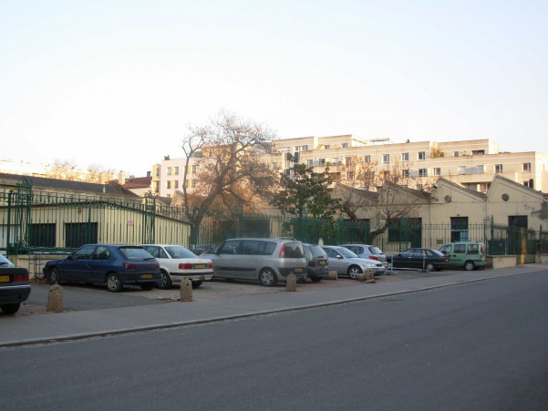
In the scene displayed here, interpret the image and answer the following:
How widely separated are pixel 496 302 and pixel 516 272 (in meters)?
17.5

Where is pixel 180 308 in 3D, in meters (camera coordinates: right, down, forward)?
(-2.38, 2.61, 14.78)

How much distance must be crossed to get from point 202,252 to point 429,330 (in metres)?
15.3

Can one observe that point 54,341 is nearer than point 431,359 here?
No

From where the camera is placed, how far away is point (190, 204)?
61386 mm

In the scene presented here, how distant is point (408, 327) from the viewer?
1192cm

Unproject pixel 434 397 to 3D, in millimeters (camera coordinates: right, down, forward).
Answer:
(1792, 2149, 6531)

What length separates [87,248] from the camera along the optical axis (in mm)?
18575

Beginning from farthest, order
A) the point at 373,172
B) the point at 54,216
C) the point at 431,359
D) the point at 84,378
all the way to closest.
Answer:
the point at 373,172 > the point at 54,216 > the point at 431,359 > the point at 84,378

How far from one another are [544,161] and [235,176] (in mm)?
50679

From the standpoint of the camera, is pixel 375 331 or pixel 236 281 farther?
pixel 236 281

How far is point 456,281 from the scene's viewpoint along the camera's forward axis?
26303 mm

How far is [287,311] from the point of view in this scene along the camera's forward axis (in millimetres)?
15334

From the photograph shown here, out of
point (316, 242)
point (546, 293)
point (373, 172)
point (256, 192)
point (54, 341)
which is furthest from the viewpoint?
point (373, 172)

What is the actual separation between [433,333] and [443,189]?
41855 mm

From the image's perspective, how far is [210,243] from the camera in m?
26.9

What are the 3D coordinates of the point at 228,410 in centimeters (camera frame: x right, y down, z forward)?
(-46, 208, 592)

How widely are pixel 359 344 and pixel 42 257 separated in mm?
14778

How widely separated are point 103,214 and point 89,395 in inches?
839

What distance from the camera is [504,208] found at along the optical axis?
49.1m

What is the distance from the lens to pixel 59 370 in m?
7.80

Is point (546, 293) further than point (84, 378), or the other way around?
point (546, 293)

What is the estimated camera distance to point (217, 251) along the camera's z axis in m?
22.5
